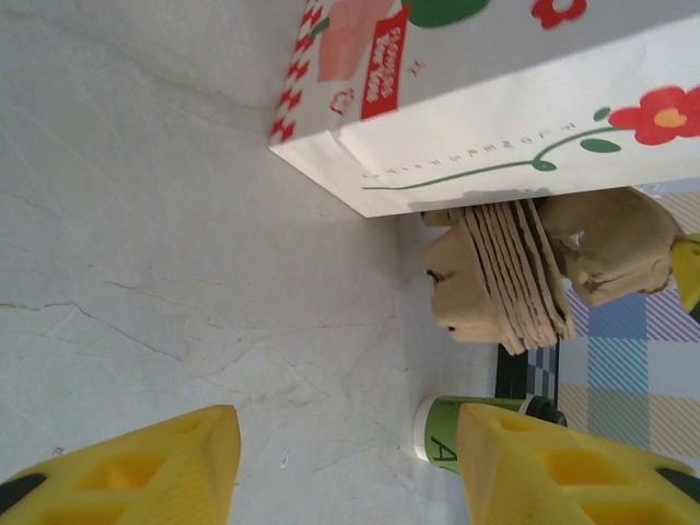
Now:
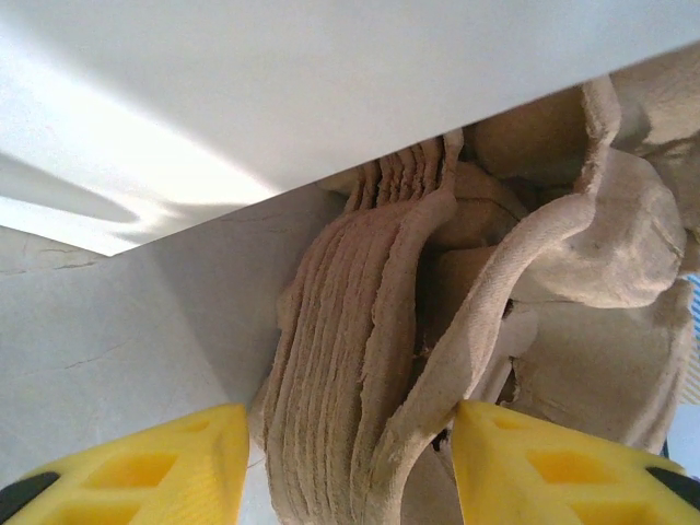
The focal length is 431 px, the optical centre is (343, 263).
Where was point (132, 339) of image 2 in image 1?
[330, 250]
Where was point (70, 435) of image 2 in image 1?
[310, 276]
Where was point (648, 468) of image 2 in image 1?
on the gripper
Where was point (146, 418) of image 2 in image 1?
[329, 283]
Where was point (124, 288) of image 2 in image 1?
[331, 229]
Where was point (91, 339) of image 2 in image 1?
[321, 244]
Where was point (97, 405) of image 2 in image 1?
[318, 269]
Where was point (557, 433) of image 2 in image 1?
on the gripper
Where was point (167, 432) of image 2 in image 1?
on the gripper
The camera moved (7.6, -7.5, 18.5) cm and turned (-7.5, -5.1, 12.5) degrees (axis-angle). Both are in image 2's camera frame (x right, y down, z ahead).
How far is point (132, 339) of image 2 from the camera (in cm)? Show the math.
Same point in image 1: (330, 250)
Lens distortion: small
Without the rotation = (330, 250) rotated by (7.5, 5.1, -12.5) degrees = (359, 192)
Disparity in x = 359 - 132 = 227 px
Pixels from centre = 359 - 343 = 16 px
Depth = (focal length × move right - pixels from centre × move ahead) / disparity = (431 × 7.6 - 16 × 18.5) / 227 = (3275.6 - 296) / 227 = 2979.6 / 227 = 13.1 cm
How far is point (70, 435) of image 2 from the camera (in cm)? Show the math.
Same point in image 1: (310, 276)
Lens distortion: small
Without the rotation = (310, 276) rotated by (7.5, 5.1, -12.5) degrees = (346, 223)
Disparity in x = 346 - 70 = 276 px
Pixels from centre = 346 - 343 = 3 px
Depth = (focal length × move right - pixels from centre × move ahead) / disparity = (431 × 7.6 - 3 × 18.5) / 276 = (3275.6 - 55.5) / 276 = 3220.1 / 276 = 11.7 cm
